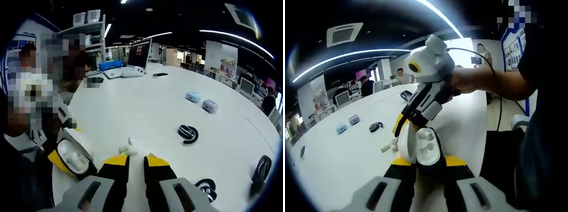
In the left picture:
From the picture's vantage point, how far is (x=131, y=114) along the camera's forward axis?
0.215m

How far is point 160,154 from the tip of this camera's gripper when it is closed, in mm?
25

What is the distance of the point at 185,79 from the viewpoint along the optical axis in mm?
513

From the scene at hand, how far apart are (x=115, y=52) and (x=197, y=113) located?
6.019 metres

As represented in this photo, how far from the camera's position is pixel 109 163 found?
0.256 ft

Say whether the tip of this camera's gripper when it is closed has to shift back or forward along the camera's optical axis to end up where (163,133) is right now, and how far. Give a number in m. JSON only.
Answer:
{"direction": "forward", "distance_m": 0.035}

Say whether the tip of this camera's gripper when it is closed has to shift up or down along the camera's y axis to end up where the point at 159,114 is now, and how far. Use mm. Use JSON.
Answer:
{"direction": "up", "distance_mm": 50}

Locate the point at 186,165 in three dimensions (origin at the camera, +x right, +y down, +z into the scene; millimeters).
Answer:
(71, 78, 108)

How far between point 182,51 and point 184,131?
5880 millimetres

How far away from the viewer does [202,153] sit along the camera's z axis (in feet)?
0.386

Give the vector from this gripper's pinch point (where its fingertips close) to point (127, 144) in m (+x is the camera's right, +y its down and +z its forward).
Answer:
(-0.028, -0.002, 0.019)

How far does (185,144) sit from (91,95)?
0.341 metres

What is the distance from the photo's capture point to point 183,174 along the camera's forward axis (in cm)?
9.5

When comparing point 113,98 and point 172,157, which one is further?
point 113,98

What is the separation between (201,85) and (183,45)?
551.2 cm

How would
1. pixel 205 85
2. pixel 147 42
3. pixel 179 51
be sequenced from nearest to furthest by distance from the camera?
1. pixel 205 85
2. pixel 147 42
3. pixel 179 51

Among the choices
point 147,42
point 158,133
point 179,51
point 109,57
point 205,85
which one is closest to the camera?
point 158,133

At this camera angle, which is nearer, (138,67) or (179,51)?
(138,67)

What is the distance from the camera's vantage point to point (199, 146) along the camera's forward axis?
0.130 metres

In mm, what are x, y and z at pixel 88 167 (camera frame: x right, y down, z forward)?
(-53, 59, 76)

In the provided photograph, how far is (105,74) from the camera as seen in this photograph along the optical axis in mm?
629

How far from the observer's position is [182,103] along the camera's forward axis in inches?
10.03

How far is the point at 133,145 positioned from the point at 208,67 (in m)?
5.383

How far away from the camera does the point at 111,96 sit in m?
0.305

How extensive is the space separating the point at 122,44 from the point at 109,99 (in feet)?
19.736

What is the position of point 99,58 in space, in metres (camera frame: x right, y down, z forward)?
(-0.850, -1.183, 1.701)

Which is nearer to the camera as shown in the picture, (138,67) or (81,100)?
(81,100)
